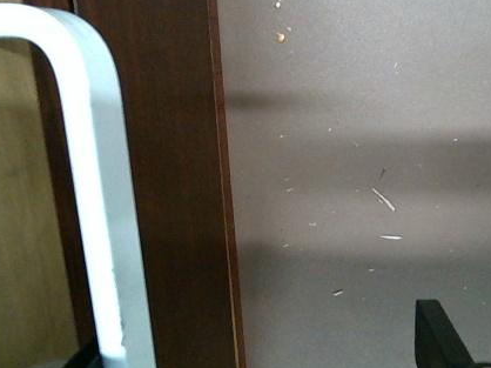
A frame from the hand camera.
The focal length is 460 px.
Q: Along the hand's own axes, what displacement gets it to the handle? Tell me briefly.
A: Should be 0.044 m left, 0.089 m up and 0.053 m back.
